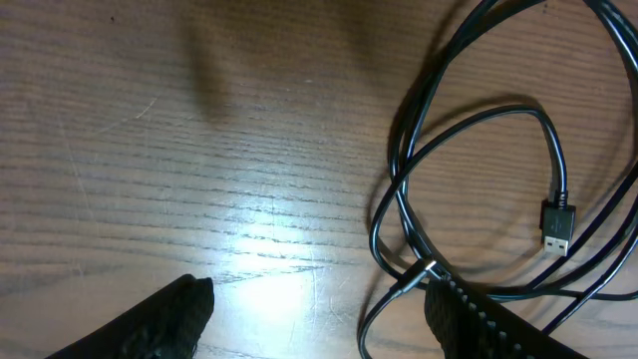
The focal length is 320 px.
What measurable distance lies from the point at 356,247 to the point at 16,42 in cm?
17.2

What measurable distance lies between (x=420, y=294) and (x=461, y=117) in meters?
0.113

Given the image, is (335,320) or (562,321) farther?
(562,321)

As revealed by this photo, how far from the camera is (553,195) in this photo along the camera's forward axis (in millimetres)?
194

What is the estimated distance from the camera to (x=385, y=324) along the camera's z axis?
0.209 m

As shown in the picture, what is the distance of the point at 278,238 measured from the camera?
6.74 inches

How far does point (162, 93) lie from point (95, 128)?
0.107ft

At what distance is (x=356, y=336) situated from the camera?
0.209 m

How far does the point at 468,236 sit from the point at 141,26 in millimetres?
197

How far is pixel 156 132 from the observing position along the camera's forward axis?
141mm

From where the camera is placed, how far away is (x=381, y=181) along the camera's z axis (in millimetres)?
170

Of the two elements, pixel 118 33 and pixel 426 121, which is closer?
pixel 118 33

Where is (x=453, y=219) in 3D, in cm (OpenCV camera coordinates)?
(7.6, 2.3, 18.7)

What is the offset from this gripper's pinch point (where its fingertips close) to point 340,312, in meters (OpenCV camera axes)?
(0.012, 0.047, 0.103)

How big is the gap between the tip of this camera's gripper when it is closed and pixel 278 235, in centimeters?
7.8

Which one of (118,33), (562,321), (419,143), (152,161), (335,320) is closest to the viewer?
(118,33)

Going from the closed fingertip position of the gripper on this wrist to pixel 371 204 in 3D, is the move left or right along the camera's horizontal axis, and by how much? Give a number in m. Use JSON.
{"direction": "right", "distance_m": 0.028}

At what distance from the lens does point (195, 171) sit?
0.492ft

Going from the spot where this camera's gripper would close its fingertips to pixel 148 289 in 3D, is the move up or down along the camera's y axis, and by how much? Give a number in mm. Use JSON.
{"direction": "down", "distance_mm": 24}

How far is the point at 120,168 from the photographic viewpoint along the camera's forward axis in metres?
0.144

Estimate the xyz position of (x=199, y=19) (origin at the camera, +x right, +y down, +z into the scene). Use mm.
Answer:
(-48, -64, 128)

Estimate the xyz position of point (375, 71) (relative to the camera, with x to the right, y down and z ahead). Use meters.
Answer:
(0.024, -0.050, 0.148)

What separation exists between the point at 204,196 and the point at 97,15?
0.083 meters

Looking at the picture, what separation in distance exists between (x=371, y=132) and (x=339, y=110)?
0.064 feet

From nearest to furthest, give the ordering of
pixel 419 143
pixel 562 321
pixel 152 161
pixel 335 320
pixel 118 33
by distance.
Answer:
pixel 118 33
pixel 152 161
pixel 419 143
pixel 335 320
pixel 562 321

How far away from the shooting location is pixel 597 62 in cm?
16.6

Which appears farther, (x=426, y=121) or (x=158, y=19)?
(x=426, y=121)
